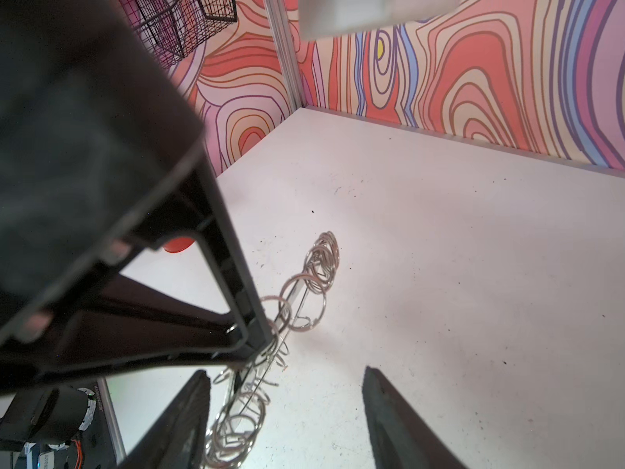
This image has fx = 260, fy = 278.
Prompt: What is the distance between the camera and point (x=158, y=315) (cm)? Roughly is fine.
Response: Looks like 8 centimeters.

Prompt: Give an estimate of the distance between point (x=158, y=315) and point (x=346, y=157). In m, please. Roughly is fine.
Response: Looks like 0.55 meters.

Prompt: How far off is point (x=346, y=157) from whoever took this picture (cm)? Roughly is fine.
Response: Roughly 58 centimeters from the viewpoint.

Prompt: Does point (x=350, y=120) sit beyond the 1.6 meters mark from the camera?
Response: Nope

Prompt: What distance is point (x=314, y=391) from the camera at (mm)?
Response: Its depth is about 322 millimeters.

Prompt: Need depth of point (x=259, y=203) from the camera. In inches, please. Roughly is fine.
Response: Maybe 22 inches.

